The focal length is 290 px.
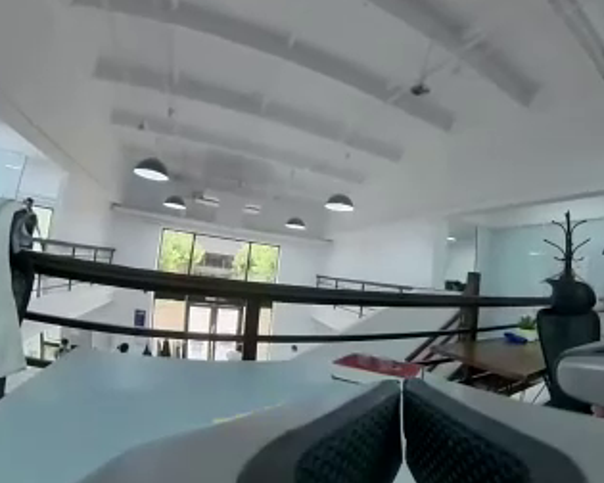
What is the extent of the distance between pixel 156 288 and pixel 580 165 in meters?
3.963

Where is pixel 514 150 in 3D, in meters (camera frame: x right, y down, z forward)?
(2.810, -1.310, 3.105)

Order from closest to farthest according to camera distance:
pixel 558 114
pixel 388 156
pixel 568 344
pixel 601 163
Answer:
pixel 568 344, pixel 601 163, pixel 558 114, pixel 388 156

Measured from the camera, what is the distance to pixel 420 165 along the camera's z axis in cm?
494.2

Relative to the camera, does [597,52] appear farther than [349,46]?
No

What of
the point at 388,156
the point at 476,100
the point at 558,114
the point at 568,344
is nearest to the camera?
the point at 568,344

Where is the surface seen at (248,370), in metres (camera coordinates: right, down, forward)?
(-0.191, 0.419, 0.941)

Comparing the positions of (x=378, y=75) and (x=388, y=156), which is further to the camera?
(x=388, y=156)

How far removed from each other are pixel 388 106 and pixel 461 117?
1.208m

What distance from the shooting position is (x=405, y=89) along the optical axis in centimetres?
353.9

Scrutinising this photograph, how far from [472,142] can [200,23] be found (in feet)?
13.414

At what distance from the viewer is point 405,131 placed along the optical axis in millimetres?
4722

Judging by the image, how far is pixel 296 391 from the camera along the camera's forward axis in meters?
0.787

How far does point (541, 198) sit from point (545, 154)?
0.599m

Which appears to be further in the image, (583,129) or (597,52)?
(583,129)

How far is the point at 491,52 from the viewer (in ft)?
7.984

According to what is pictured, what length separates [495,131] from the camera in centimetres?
340.9

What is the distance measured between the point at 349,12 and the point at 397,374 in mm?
3407

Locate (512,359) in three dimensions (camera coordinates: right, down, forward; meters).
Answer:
(0.987, 0.600, 1.085)

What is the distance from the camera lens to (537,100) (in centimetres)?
274.1

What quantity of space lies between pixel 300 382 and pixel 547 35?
3.666 m

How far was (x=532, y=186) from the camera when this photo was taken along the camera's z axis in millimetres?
2839

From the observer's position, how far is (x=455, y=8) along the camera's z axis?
208.4 centimetres
